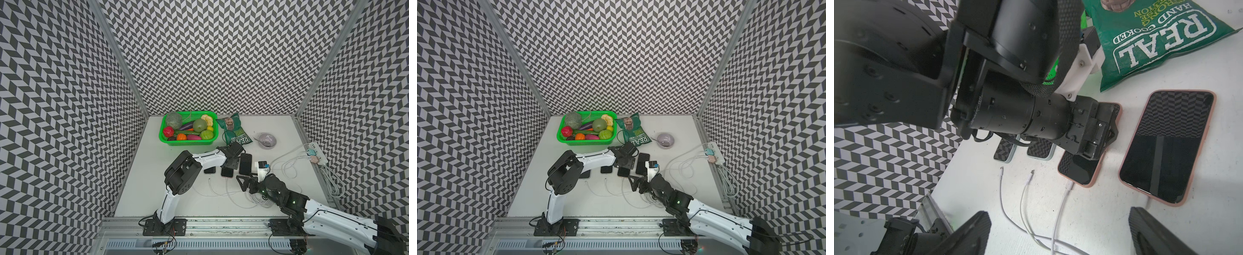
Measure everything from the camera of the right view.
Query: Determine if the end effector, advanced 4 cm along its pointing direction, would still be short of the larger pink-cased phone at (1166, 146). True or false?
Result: true
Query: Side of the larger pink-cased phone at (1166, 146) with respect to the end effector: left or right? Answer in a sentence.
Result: Horizontally, the larger pink-cased phone at (1166, 146) is offset from the gripper to the right.
